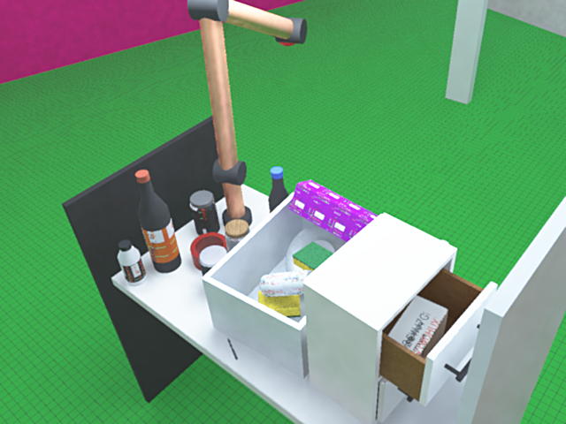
[request] Work out which of the box near column 330, row 210 and the spot at pixel column 292, row 177 is closer to the camera.
[reply] the box near column 330, row 210
[request] Depth estimate for the bottle near column 157, row 227, please. Roughly is fine.
[reply] 4 ft
[request] Which is at less depth: the spot at pixel column 75, row 347 or the can near column 284, row 283?
[reply] the can near column 284, row 283
[request] Along the viewing direction, how far away is the spot at pixel column 308, row 197? Roughly is fine.
[reply] 4 ft
[request] Could you estimate how far the spot at pixel column 294, row 336 is from the camera? Roughly is fine.
[reply] 4 ft
